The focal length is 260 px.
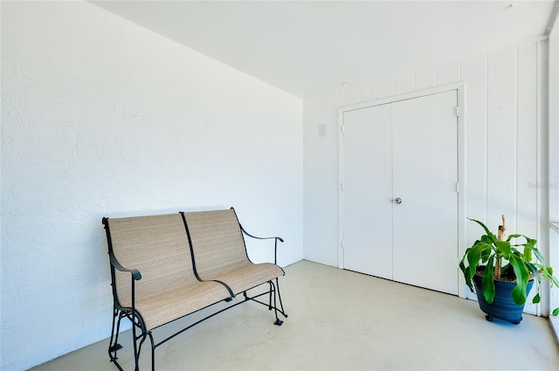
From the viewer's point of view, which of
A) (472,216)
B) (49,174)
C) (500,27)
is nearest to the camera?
(49,174)

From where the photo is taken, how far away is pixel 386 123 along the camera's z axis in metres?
3.19

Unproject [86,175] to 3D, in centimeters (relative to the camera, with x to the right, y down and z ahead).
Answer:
(-144, -7, 192)

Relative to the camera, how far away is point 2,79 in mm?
1582

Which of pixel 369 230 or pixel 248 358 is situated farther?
pixel 369 230

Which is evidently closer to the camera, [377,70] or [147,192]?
[147,192]

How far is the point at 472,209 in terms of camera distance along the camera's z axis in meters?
2.64

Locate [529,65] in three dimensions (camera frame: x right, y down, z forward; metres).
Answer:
(2.29, -1.10, 2.36)

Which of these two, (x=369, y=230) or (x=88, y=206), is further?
(x=369, y=230)

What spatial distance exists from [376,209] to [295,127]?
5.51ft

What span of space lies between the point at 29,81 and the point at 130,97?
2.02ft

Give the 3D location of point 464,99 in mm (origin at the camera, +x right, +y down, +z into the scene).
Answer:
(1915, -896, 2672)

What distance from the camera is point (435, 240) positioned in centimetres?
287

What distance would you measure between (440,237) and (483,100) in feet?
4.82

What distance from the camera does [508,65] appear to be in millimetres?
2447

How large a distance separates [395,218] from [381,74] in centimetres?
176

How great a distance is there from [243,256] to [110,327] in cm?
118

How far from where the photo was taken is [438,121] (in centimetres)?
283

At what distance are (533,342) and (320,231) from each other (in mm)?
2364

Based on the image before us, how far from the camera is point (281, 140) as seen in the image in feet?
12.1

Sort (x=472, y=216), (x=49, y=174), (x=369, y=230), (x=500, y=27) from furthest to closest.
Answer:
(x=369, y=230), (x=472, y=216), (x=500, y=27), (x=49, y=174)

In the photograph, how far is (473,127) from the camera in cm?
263

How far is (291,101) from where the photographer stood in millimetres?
3863
